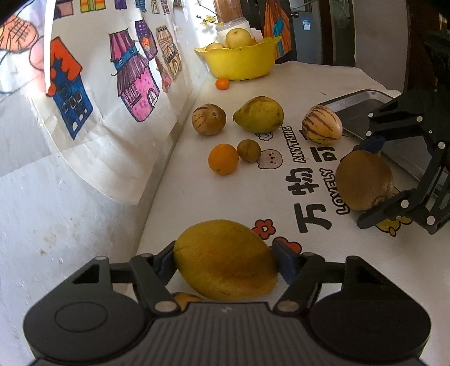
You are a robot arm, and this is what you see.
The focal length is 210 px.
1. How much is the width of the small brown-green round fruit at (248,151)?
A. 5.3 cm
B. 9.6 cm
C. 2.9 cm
C
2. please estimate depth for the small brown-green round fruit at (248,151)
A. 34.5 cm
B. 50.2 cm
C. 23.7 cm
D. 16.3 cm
C
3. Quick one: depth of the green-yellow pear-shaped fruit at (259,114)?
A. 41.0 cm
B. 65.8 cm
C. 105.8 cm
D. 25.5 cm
D
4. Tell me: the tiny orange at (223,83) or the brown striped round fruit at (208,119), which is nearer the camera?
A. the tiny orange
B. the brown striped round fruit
B
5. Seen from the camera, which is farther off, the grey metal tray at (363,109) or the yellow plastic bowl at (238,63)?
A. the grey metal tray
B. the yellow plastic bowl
B
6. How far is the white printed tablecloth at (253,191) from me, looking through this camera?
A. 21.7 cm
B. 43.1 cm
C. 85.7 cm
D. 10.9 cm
A
